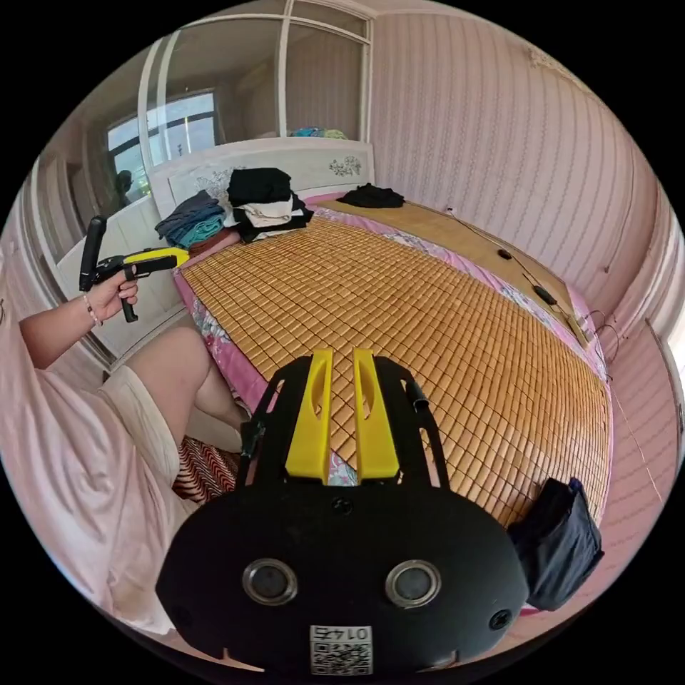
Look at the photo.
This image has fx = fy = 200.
1. Which one is closer up, the point at column 387, row 287 or the point at column 215, row 367?
point at column 215, row 367
2. Need depth of the point at column 379, row 230 from the camera. Report lengths in cm. Digits only.
91.7
3. What's the distance to the point at column 461, row 474 from the camera position (cm)? Digits only.
27.6
